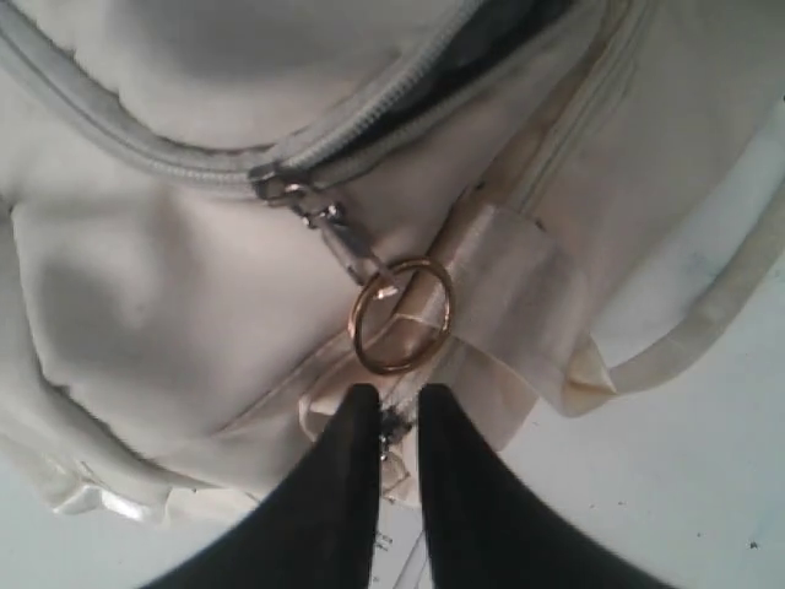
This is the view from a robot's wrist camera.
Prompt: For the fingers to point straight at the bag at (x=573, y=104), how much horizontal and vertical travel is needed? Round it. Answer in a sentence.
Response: Adjust 2 inches to the right and 2 inches up.

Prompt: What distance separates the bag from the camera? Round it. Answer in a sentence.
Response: It's about 7 inches away.

